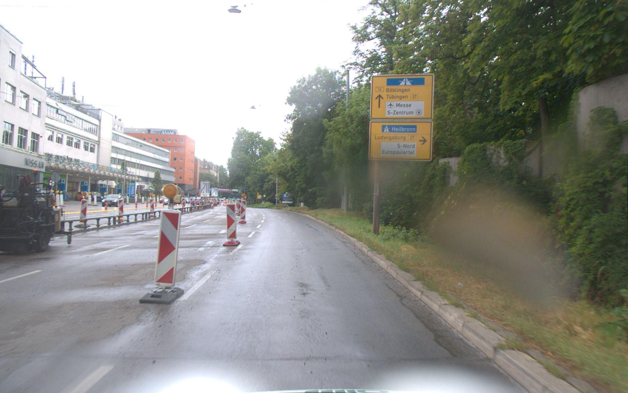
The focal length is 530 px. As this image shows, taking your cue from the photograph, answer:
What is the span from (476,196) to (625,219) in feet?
24.8

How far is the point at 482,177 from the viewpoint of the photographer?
54.5 feet

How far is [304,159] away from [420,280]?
47695 mm

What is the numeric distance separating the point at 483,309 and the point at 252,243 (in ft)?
36.1

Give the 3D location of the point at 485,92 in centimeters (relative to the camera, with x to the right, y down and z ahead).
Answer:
(706, -407, 2234)

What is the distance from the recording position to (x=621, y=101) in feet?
28.6

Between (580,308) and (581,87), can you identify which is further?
(581,87)

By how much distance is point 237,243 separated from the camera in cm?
1667

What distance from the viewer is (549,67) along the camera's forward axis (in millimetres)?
11298

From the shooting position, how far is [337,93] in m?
50.0

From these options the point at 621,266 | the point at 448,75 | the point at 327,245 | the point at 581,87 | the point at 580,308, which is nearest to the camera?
the point at 580,308

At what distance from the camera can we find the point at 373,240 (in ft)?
53.8

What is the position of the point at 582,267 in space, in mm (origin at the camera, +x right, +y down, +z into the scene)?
(4294, 1145, 8615)

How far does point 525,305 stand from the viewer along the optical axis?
23.2 ft

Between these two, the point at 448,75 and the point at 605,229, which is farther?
the point at 448,75

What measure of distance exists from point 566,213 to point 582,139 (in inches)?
53.7

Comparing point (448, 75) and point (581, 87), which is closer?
point (581, 87)

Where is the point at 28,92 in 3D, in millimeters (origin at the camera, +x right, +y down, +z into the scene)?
(-33189, -10930, 60416)

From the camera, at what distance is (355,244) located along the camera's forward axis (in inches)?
666

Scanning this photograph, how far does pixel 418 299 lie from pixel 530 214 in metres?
7.60

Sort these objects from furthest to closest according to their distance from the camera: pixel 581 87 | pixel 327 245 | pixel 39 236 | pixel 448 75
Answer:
pixel 448 75, pixel 327 245, pixel 39 236, pixel 581 87

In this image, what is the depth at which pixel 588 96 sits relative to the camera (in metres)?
9.61

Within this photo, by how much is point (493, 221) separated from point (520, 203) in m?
0.85
